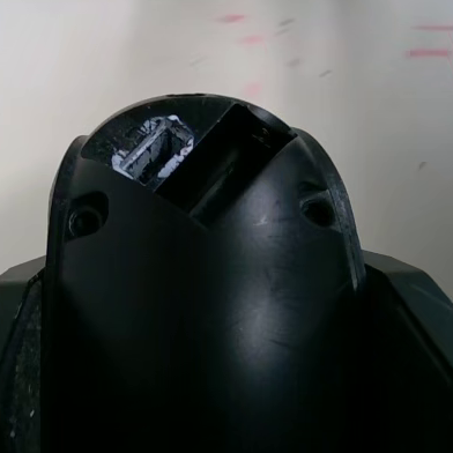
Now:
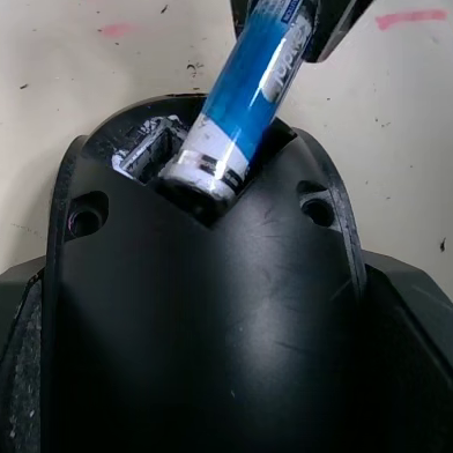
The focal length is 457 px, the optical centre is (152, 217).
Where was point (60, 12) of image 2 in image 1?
[230, 33]
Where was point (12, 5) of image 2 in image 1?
[203, 26]
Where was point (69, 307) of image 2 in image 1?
on the gripper
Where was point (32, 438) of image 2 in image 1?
on the gripper
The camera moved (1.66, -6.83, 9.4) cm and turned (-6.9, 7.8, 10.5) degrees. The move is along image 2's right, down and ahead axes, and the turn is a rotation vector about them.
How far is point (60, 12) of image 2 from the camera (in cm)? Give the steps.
Match in image 1: (230, 33)
Lens distortion: small
Without the rotation = (230, 33) rotated by (6.9, -7.8, -10.5) degrees = (128, -38)
Disparity in x = 128 - 60 = 68 px
Pixels from centre = 128 - 152 = -24 px
Depth = (focal length * move right - pixels from centre * move ahead) / disparity = (457 * 1.66 - (-24) * 9.4) / 68 = (758.62 - (-225.6)) / 68 = 984.22 / 68 = 14.5 cm
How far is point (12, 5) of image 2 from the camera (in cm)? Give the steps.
Match in image 1: (203, 26)
Lens distortion: small
Without the rotation = (203, 26) rotated by (6.9, -7.8, -10.5) degrees = (99, -43)
Disparity in x = 99 - 12 = 87 px
Pixels from centre = 99 - 152 = -53 px
Depth = (focal length * move right - pixels from centre * move ahead) / disparity = (457 * 1.66 - (-53) * 9.4) / 87 = (758.62 - (-498.2)) / 87 = 1256.82 / 87 = 14.4 cm
